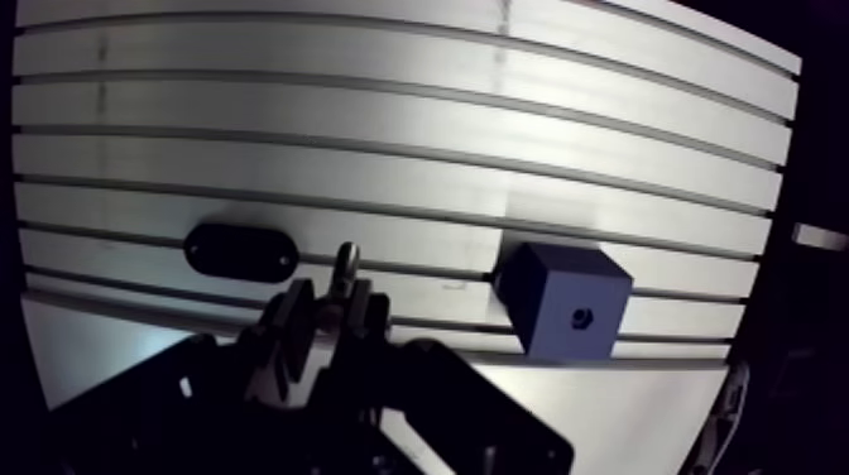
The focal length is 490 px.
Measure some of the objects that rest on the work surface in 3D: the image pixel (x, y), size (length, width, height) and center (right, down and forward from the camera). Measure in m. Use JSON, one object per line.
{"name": "blue box", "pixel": [562, 303], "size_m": [0.090, 0.081, 0.070], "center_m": [0.111, 0.048, 0.390]}

